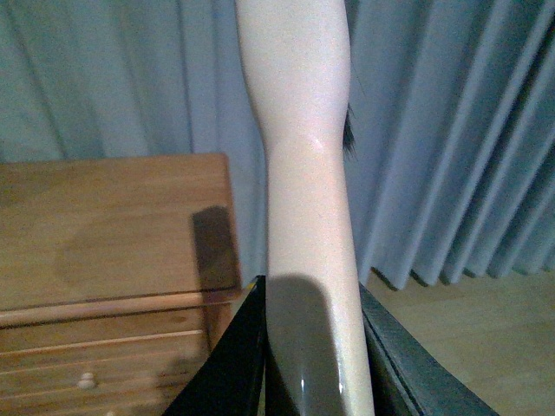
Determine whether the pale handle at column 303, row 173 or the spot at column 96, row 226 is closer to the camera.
The pale handle at column 303, row 173 is in front.

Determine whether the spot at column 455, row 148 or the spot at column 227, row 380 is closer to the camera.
The spot at column 227, row 380 is in front.

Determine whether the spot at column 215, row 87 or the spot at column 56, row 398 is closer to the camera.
The spot at column 56, row 398 is in front.

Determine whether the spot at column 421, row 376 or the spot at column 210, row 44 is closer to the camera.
The spot at column 421, row 376 is in front.

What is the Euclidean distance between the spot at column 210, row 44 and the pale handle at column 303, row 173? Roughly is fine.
Approximately 68 cm.

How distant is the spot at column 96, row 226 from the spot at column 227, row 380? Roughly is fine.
My estimate is 58 cm.

